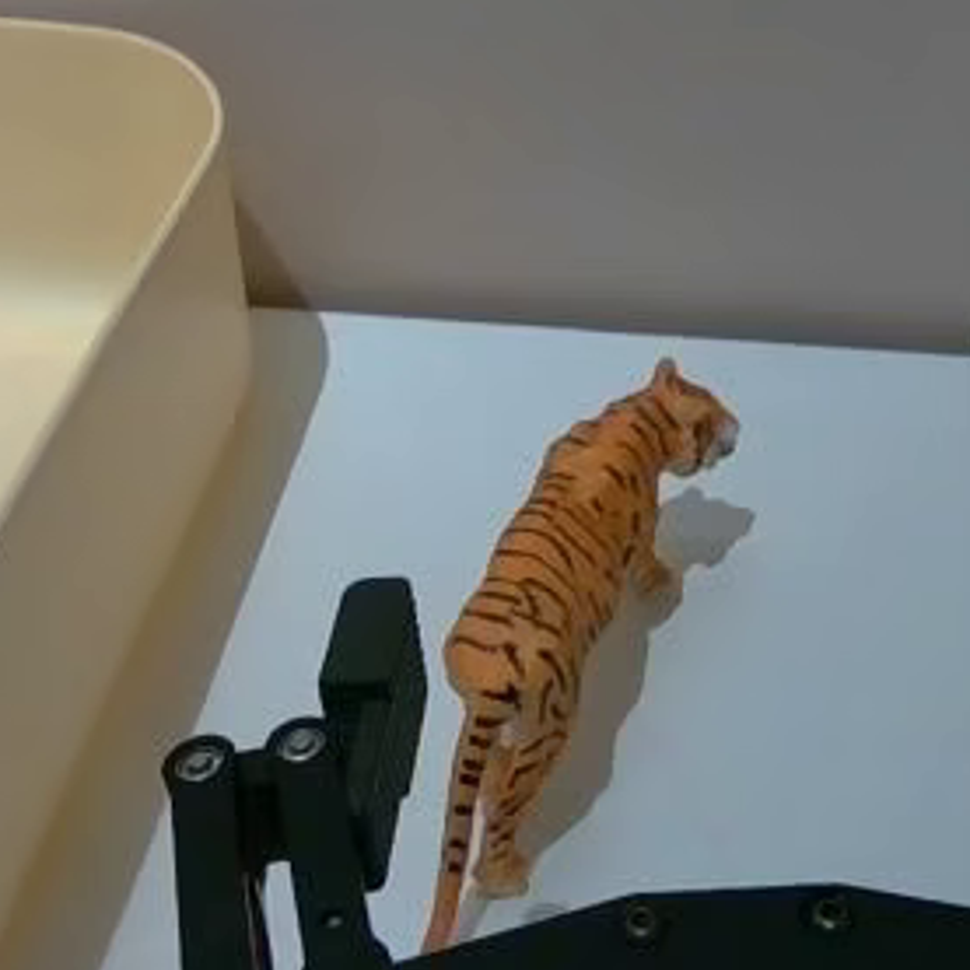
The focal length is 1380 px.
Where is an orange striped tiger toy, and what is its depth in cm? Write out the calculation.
Pixel: (579, 541)
Edge pixels: (442, 853), (675, 371)
Size in pixels = √((675 − 442)² + (853 − 371)²) = 535 px
True size ≈ 10.2 cm
Distance = focal length × true size / size in pixels = 1380 × 10.2 / 535 = 26.3 cm
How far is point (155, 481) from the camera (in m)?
0.288
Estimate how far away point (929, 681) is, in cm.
29.8
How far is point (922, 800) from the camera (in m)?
0.279
